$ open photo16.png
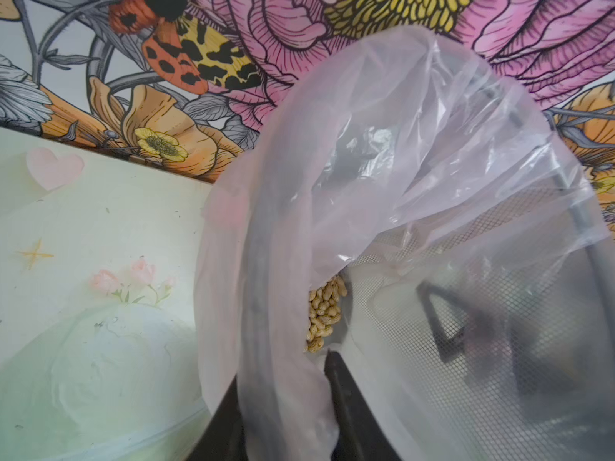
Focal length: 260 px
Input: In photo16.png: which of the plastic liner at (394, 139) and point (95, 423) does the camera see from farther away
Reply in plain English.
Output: Point (95, 423) is deeper.
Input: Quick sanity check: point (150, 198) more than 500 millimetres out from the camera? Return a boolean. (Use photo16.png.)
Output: false
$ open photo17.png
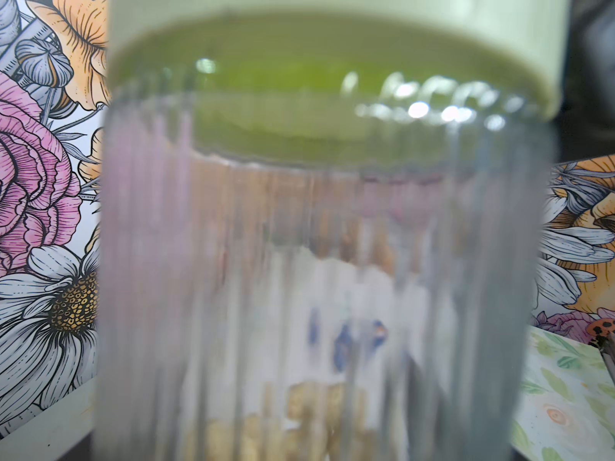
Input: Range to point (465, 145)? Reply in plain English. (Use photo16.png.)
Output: It's 192 millimetres away.
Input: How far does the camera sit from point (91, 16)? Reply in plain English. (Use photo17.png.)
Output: I'd say 328 millimetres.
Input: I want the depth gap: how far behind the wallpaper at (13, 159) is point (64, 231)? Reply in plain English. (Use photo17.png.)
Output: By about 57 millimetres.
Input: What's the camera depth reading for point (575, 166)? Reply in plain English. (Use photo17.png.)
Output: 509 millimetres, roughly.
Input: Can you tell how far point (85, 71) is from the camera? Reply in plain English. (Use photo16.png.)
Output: Around 204 millimetres.
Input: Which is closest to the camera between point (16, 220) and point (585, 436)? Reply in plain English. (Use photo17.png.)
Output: Point (16, 220) is closer to the camera.
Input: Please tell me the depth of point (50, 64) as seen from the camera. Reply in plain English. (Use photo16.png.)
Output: Estimated at 199 millimetres.
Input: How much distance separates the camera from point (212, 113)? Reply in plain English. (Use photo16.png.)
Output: Estimated at 246 millimetres.
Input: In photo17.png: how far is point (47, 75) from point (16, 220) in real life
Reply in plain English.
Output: That's roughly 178 millimetres.
